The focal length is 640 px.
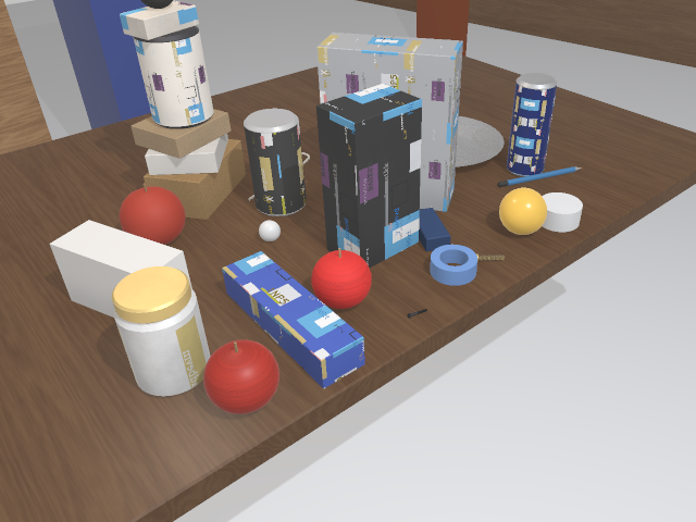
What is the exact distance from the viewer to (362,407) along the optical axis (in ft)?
4.606

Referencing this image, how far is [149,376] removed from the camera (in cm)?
56.1

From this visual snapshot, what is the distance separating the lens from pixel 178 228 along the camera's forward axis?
2.496ft

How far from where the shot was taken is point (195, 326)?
0.557 metres

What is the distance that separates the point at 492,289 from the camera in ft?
2.236

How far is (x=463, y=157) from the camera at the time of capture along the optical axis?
928 mm

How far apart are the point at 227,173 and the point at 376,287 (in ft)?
0.961

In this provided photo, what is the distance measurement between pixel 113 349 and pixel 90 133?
1.781 feet

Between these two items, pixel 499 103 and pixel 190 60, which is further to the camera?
pixel 499 103

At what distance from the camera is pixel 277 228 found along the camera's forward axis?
765 mm

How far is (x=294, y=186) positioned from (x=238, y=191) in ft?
0.368

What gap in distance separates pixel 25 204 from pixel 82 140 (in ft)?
0.643

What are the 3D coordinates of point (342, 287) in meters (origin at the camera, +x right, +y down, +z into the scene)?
(-0.006, 0.026, 0.631)

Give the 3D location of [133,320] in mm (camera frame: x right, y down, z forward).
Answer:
(-173, 48, 527)

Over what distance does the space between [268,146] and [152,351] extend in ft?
1.021

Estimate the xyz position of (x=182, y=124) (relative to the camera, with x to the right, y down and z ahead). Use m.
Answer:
(-0.199, -0.165, 0.781)

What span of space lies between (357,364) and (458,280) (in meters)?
0.164

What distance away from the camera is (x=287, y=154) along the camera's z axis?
773 mm

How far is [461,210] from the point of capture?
816 millimetres
